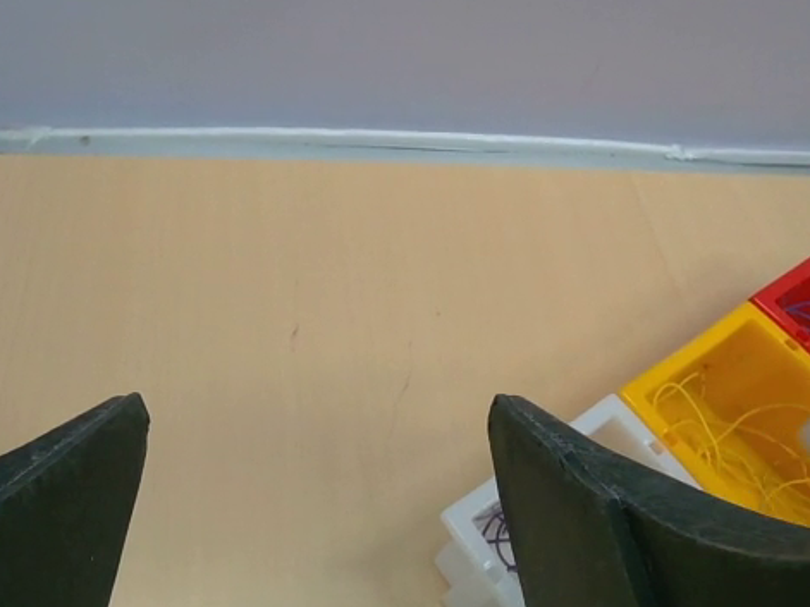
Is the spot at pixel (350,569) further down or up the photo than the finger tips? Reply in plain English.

The spot at pixel (350,569) is further down in the photo.

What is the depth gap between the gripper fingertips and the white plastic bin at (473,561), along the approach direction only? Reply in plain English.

1 inch forward.

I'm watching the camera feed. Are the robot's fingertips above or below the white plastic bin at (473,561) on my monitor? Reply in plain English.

In the picture, the robot's fingertips are above the white plastic bin at (473,561).

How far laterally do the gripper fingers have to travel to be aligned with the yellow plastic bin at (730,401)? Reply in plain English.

Looks like 10 inches to the right.

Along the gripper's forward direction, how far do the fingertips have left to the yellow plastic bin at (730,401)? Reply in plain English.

6 inches.

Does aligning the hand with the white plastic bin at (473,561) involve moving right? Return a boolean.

True

